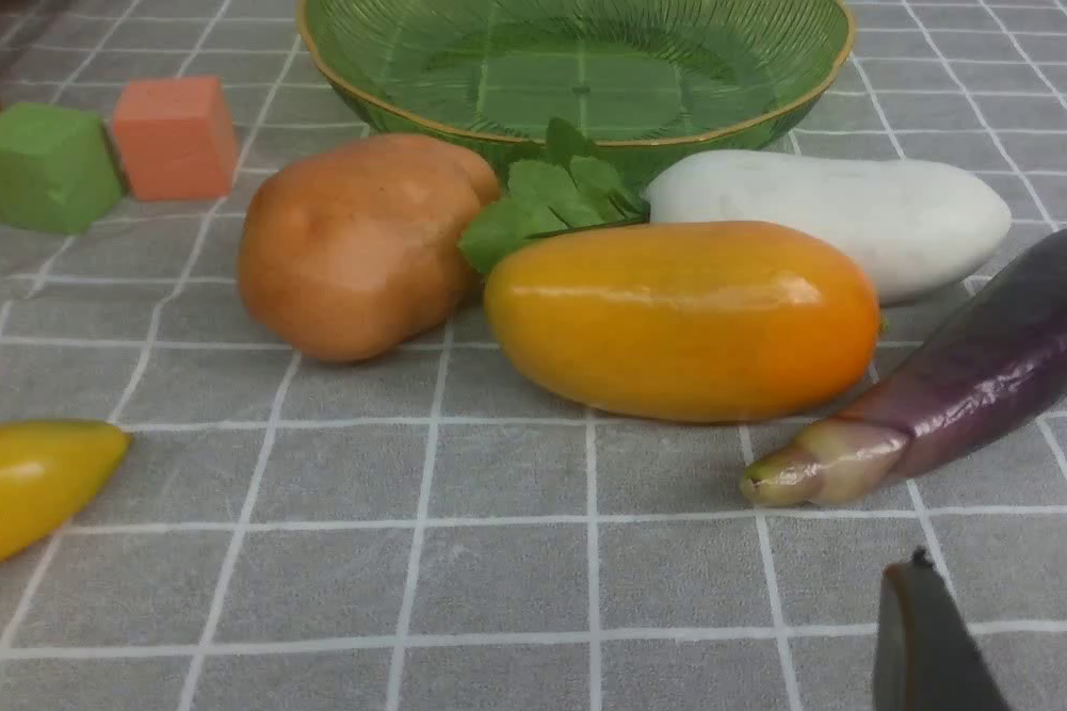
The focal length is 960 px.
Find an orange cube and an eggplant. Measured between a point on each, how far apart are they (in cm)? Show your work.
Orange cube: pixel (172, 131), depth ≈ 36.9 cm
Eggplant: pixel (1038, 328), depth ≈ 29.3 cm
Gap across the image ≈ 30.9 cm
Depth gap = 36.9 - 29.3 = 7.6 cm
Total distance = √(gap across the image² + depth gap²) = √(30.9² + 7.6²) = 31.8 cm
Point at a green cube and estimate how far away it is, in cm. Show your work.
Location: (39, 152)
Opposite edges: (17, 104), (76, 234)
Size in the image = √((76 - 17)² + (234 - 104)²) = 143 px
True size ≈ 5.4 cm
Distance from the camera = focal length × true size / size in the image = 960 × 5.4 / 143 = 36.3 cm
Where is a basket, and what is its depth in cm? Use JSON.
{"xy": [679, 78], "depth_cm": 49.0}
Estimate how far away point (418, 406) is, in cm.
30.5
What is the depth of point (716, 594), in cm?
25.8
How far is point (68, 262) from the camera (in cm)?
35.3
